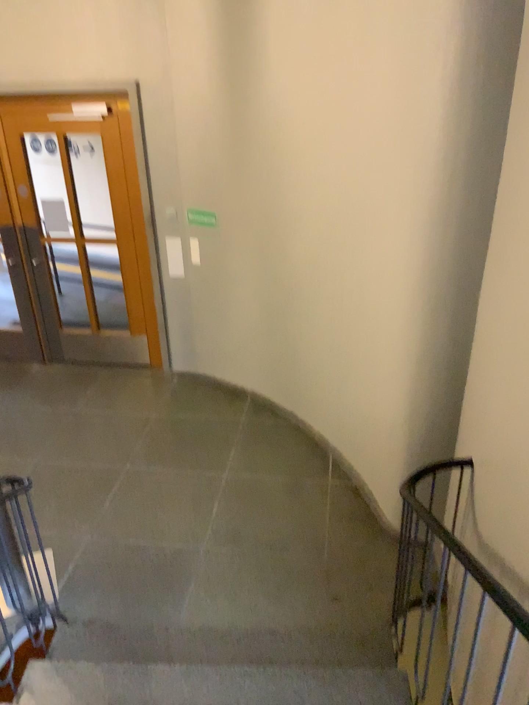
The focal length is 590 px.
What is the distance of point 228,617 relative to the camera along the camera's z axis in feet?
10.0

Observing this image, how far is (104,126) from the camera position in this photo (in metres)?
4.62

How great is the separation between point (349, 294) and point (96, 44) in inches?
103

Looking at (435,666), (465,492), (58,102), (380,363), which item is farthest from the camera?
(58,102)

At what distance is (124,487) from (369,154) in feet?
8.75

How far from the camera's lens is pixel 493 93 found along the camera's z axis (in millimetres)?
2377

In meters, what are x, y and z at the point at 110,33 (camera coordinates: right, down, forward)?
(-1.09, -2.23, 4.18)

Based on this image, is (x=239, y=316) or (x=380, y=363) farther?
(x=239, y=316)

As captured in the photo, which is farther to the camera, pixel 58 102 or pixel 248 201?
pixel 58 102

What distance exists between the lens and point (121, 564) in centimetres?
341

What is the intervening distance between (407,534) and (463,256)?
129 centimetres

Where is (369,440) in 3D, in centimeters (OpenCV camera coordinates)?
(66, 60, 367)

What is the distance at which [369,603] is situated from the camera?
3129 mm

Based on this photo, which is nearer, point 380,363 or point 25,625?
point 25,625

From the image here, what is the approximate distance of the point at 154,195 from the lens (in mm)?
4656

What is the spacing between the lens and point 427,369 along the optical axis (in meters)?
2.99

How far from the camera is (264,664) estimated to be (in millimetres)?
2664

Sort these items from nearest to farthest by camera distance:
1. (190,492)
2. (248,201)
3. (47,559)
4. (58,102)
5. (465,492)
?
(465,492), (47,559), (190,492), (248,201), (58,102)

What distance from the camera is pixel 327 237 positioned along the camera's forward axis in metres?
3.66

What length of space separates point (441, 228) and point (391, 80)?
0.75 metres

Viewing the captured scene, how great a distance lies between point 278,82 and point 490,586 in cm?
308

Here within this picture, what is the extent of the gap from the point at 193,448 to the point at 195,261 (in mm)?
1522

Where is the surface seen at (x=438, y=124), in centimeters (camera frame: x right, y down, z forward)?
(75, -95, 252)
